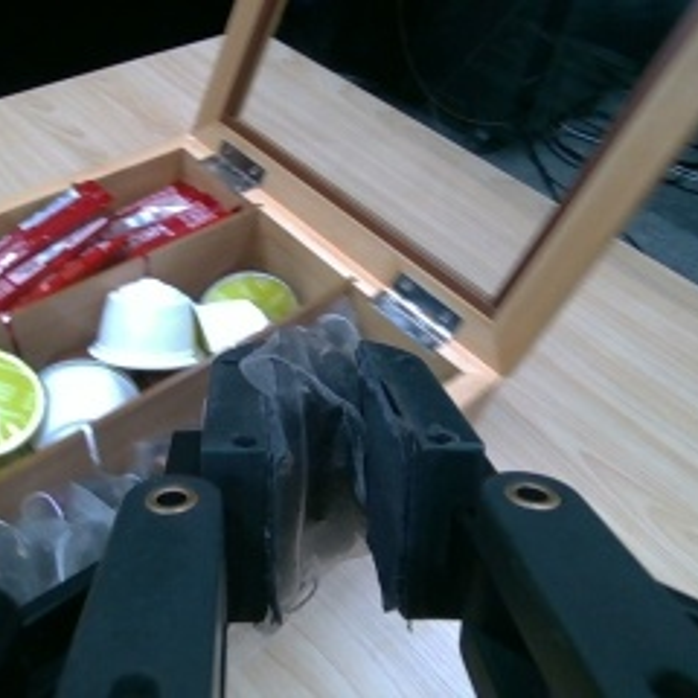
Input: To drag a cursor across this photo from the metal hinge located at (420, 312) to the cup located at (149, 330), which way would you move the mouse, left or right?
Output: Left.
Input: If this picture were projected onto a screen, which side would the cup located at (149, 330) be on for the audience in front: right or left?
Output: Left.
